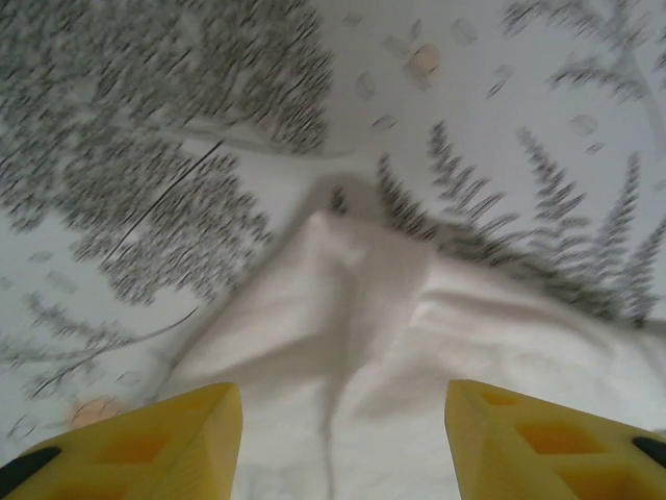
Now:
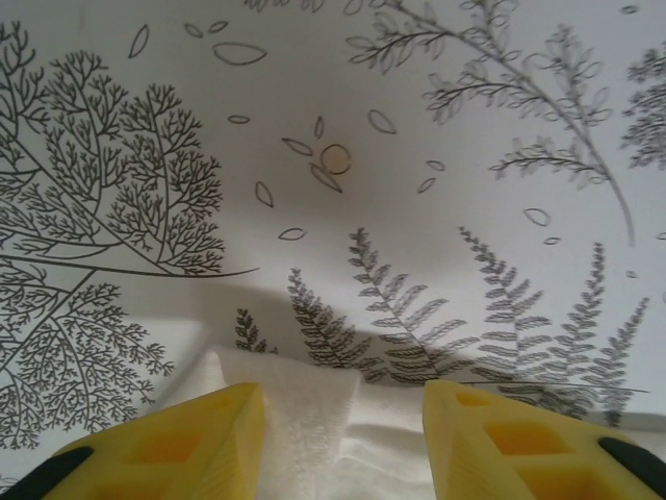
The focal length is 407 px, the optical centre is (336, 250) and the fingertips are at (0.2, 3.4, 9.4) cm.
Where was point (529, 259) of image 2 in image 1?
[576, 162]
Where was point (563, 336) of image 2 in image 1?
[600, 239]
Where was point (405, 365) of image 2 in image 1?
[466, 250]
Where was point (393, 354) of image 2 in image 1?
[457, 241]
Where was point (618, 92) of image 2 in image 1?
[658, 17]
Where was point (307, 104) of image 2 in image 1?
[409, 9]
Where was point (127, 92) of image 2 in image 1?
out of view
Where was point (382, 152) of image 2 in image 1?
[463, 57]
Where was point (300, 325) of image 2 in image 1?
[384, 205]
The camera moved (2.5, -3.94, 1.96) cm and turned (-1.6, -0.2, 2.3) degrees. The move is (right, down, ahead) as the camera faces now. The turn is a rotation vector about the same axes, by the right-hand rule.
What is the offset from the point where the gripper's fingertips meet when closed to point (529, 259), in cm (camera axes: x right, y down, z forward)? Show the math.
Match in image 1: (576, 162)
Lens distortion: small
Without the rotation = (576, 162) rotated by (1.6, 0.2, -2.3) degrees = (576, 140)
Shift in y = 140 − 259 = -119 px
Pixels from centre = 140 − 250 = -110 px
Depth = (focal length × move down − pixels from centre × move ahead) / shift = (407 × (-3.94) − (-110) × 1.96) / (-119) = (-1603.58 − (-215.6)) / (-119) = -1387.98 / (-119) = 11.7 cm
Right of the camera = (x − centre x) × depth / focal length = (529 − 336) × 11.7 / 407 = 5.5 cm
Down from the camera = (y − centre y) × depth / focal length = (259 − 250) × 11.7 / 407 = 0.3 cm
From the fingertips = (right, down, depth) − fingertips = (5.5, 0.3, 11.7) − (0.2, 3.4, 9.4) = (5.3, -3.1, 2.3) cm
Between the fingers? no
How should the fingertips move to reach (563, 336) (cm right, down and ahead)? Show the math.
Match in image 1: (600, 239)
Lens distortion: small
Without the rotation = (600, 239) rotated by (1.6, 0.2, -2.3) degrees = (602, 217)
Shift in y = 217 − 336 = -119 px
Pixels from centre = 217 − 250 = -33 px
Depth = (focal length × move down − pixels from centre × move ahead) / shift = (407 × (-3.94) − (-33) × 1.96) / (-119) = (-1603.58 − (-64.68)) / (-119) = -1538.9 / (-119) = 12.9 cm
Right of the camera = (x − centre x) × depth / focal length = (563 − 336) × 12.9 / 407 = 7.2 cm
Down from the camera = (y − centre y) × depth / focal length = (336 − 250) × 12.9 / 407 = 2.7 cm
From the fingertips = (right, down, depth) − fingertips = (7.2, 2.7, 12.9) − (0.2, 3.4, 9.4) = (7.0, -0.7, 3.5) cm
Between the fingers? no
